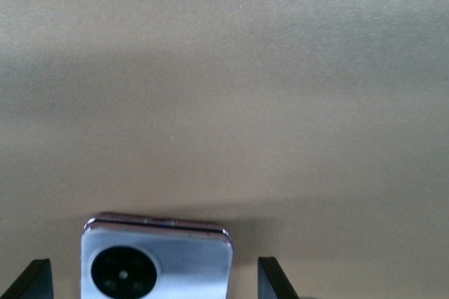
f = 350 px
Relative to the gripper, where exactly is the phone: left/right, above/below, ahead/behind? No need to be exact. Answer: Right by 0 mm, down by 6 mm and forward by 3 mm.
